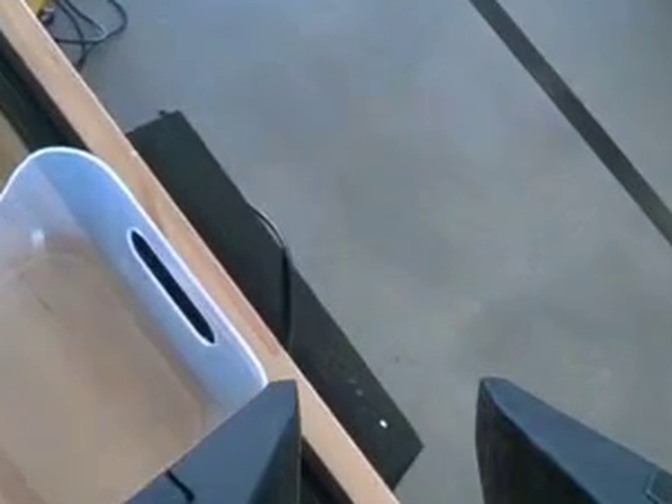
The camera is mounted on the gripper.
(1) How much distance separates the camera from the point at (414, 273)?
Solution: I'd estimate 1.50 m.
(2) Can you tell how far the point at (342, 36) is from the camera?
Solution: Looks like 1.69 m.
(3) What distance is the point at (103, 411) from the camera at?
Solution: Depth: 0.33 m.
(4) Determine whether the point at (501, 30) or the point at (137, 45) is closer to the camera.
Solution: Closer: the point at (137, 45)
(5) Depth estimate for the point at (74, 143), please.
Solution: It's 0.36 m away.
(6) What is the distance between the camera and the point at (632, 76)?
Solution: Its depth is about 1.98 m.
